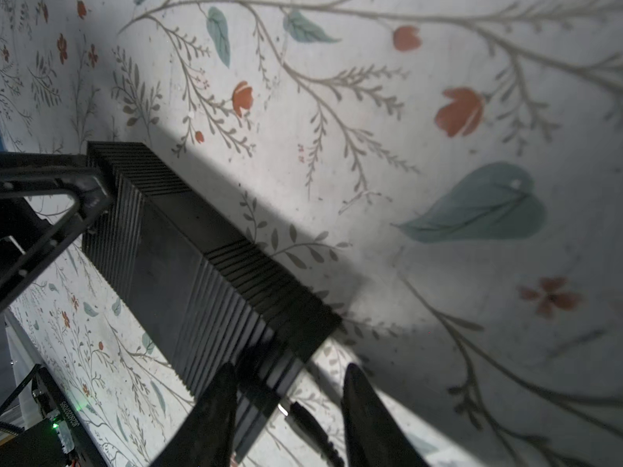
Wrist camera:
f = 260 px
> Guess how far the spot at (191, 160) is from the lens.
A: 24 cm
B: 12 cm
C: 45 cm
B
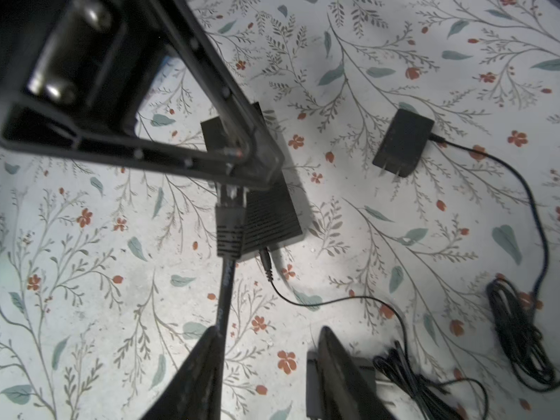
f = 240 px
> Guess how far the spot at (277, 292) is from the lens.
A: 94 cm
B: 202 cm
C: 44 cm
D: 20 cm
D
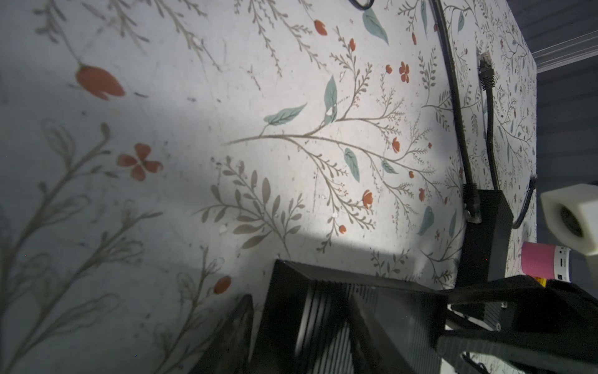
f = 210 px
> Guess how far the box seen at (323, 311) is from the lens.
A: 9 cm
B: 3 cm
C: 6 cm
A
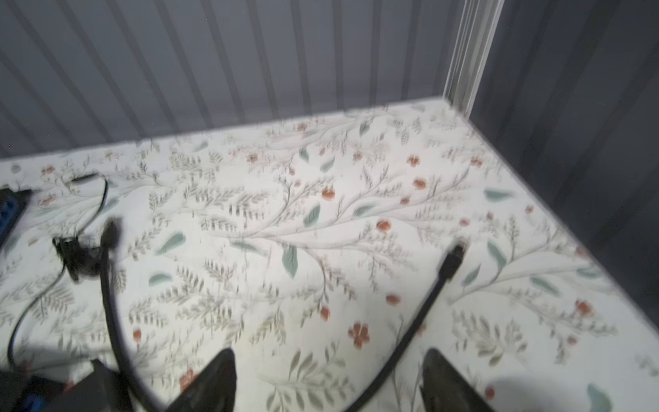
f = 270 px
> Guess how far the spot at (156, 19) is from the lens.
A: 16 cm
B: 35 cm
B
